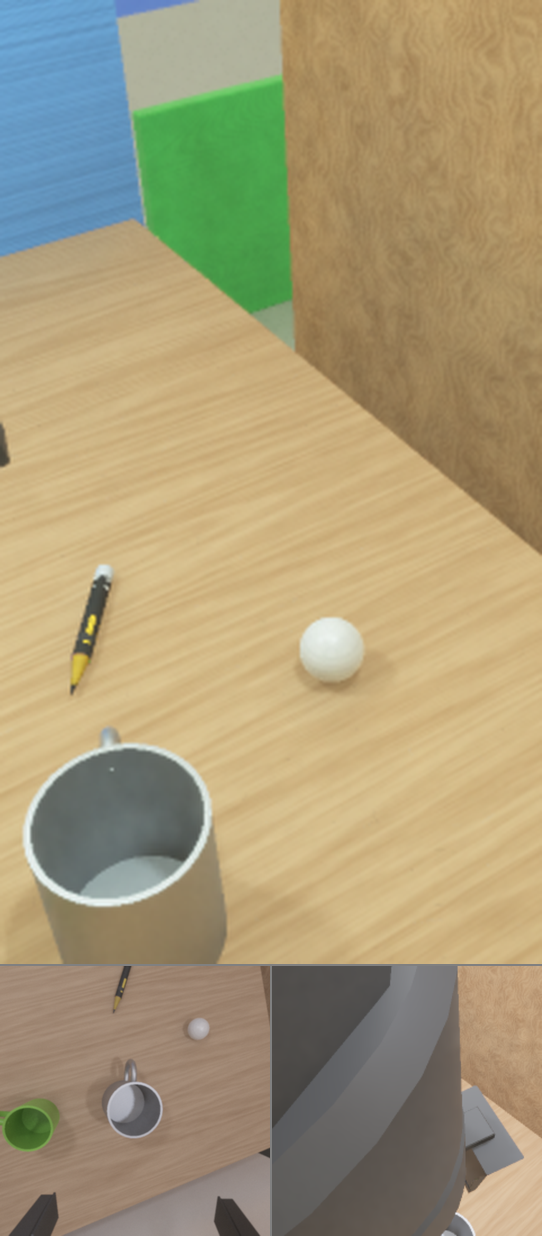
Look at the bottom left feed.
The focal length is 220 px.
The sideways and vertical offset from the gripper's axis to the marker at column 121, row 986 is 3 cm left and 17 cm up.
In the photo, the mug at column 131, row 1105 is found to the left of the gripper.
Aiming the tool tip at the ball at column 198, row 1028 without moving forward requires 11 cm right and 9 cm up.
